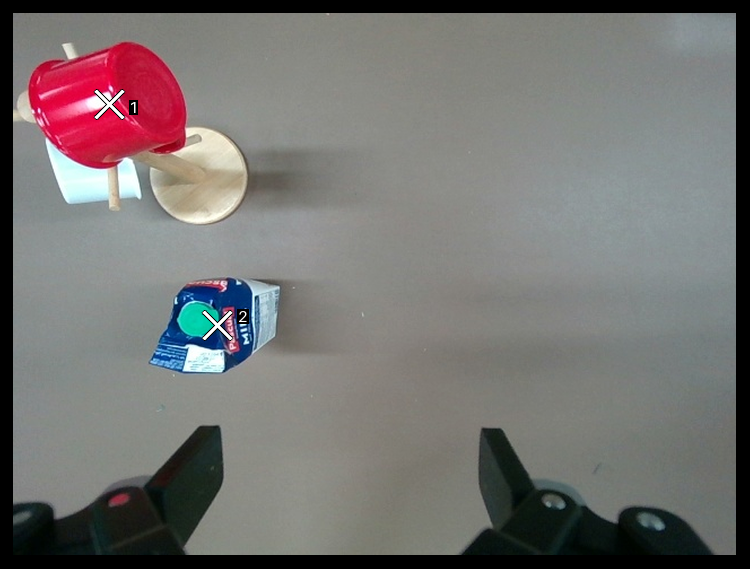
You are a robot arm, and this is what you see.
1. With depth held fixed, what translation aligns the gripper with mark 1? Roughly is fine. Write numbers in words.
Left sixteen centimetres, up seventeen centimetres
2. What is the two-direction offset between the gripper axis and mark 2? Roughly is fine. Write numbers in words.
Left fourteen centimetres, up one centimetre
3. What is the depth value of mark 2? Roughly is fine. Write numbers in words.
Forty centimetres
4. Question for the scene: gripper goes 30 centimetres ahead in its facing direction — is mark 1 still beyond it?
Nope
